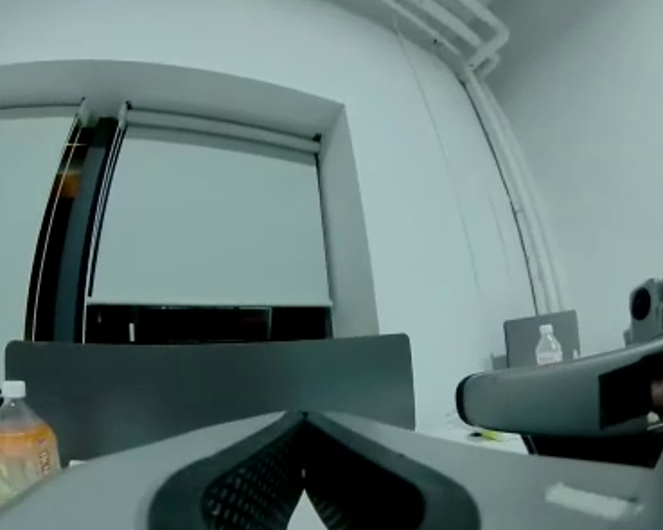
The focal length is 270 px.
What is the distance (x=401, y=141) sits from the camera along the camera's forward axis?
3.212ft

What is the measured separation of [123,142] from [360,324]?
899 millimetres

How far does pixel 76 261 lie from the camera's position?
53.1 centimetres

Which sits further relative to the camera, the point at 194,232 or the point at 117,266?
the point at 194,232

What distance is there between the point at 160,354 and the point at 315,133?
0.91 metres

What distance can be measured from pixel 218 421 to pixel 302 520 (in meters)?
0.20

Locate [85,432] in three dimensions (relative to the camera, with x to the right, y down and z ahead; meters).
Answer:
(-0.378, 0.260, 0.276)

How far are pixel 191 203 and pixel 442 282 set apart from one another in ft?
2.67

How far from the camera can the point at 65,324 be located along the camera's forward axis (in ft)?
1.59

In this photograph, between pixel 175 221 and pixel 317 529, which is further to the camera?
pixel 175 221

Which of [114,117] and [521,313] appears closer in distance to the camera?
[114,117]

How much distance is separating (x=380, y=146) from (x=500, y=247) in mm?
722

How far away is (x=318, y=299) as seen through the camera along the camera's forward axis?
82.9cm

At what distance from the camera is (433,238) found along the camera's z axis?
2.950 feet

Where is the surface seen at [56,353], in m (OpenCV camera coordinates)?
(-0.424, 0.134, 0.284)

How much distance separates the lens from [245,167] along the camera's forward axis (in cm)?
83.6

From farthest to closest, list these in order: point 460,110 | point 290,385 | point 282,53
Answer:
point 460,110, point 282,53, point 290,385

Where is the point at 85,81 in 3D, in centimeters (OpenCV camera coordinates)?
(-70.3, -56.4, 52.7)

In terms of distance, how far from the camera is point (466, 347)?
843mm

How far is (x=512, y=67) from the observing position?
1.54 meters

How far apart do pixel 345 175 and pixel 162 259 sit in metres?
0.59

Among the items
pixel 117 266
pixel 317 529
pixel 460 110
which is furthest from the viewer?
pixel 460 110

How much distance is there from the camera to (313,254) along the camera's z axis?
866mm
